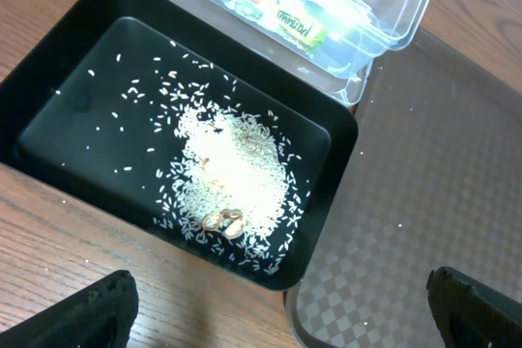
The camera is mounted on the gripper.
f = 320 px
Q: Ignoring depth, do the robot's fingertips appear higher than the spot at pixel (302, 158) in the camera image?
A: No.
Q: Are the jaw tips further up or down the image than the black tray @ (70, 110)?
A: Down.
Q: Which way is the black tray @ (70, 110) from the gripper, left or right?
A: Left.
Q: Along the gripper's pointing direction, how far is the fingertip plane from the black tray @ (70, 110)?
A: 199 mm.
